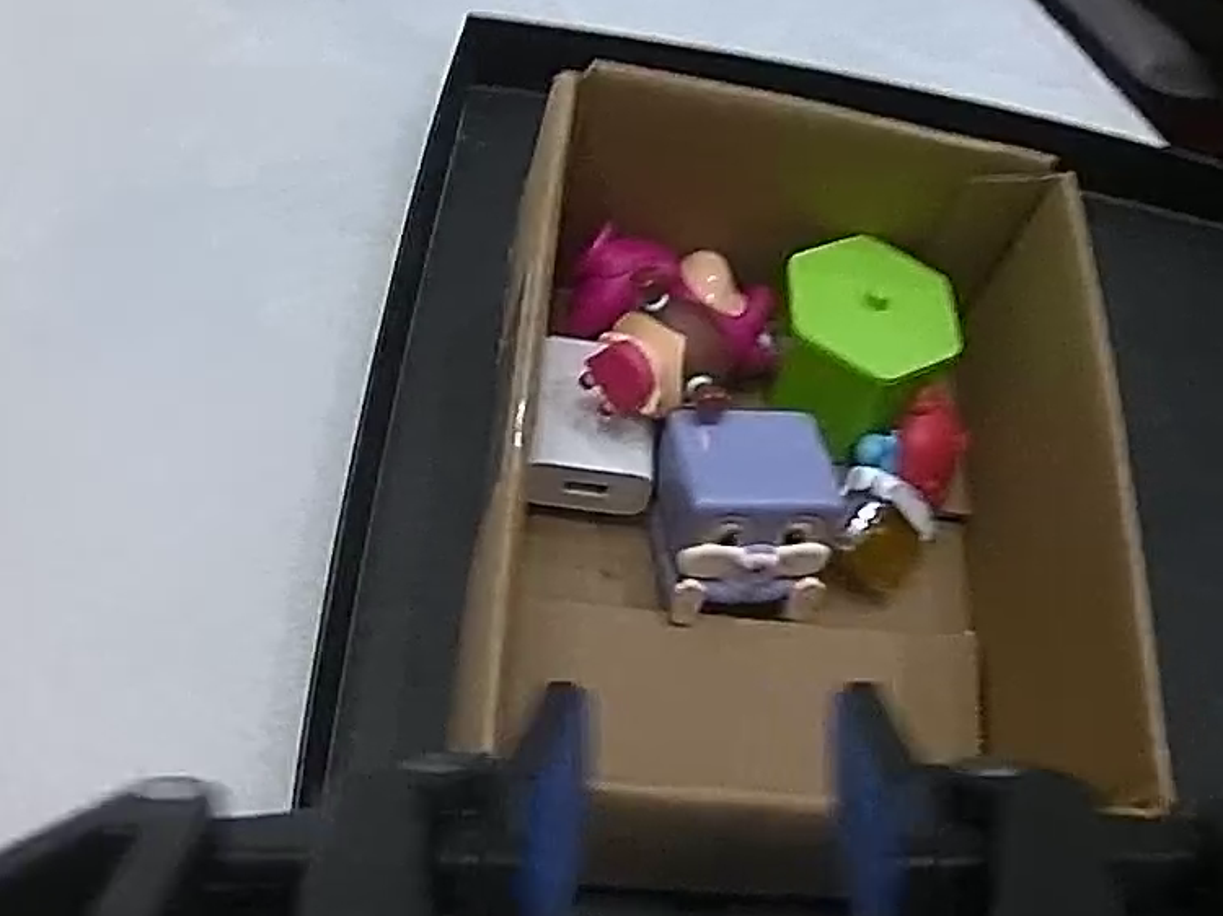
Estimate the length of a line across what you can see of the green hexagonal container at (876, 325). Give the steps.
Real span ≈ 5.3 cm
Edges: (786, 268), (911, 394)
Span in the image = √((911 - 786)² + (394 - 268)²) = 177 px
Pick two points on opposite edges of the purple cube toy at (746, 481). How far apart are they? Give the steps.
Real span ≈ 5.7 cm
Edges: (746, 409), (746, 610)
Span in the image = 610 - 409 = 201 px
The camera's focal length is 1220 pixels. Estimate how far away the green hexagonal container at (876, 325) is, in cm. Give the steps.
Depth = focal length × real span / span in the image = 1220 × 5.3 / 177 = 36.5 cm
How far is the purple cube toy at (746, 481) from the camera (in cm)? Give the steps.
Depth = focal length × real span / span in the image = 1220 × 5.7 / 201 = 34.6 cm
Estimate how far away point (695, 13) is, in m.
0.51
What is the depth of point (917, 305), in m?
0.36
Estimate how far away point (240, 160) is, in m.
0.41
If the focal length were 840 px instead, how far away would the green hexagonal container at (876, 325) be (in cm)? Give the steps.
Depth = focal length × real span / span in the image = 840 × 5.3 / 177 = 25.2 cm
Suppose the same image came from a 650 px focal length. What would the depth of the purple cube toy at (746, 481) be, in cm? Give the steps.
Depth = focal length × real span / span in the image = 650 × 5.7 / 201 = 18.4 cm
